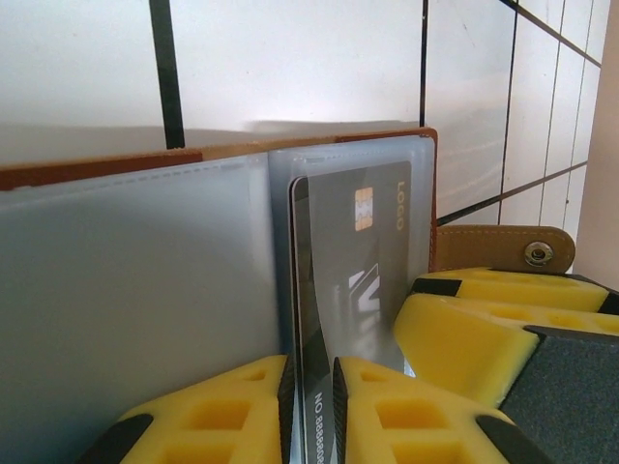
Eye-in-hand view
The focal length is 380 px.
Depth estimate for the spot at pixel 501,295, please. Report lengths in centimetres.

12.9 centimetres

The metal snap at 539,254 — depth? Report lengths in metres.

0.146 metres

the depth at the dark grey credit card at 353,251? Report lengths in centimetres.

10.3 centimetres

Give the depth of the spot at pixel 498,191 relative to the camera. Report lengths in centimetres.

21.7 centimetres

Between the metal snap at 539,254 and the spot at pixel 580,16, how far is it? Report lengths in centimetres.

27.2 centimetres

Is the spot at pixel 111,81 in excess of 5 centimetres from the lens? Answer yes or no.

Yes

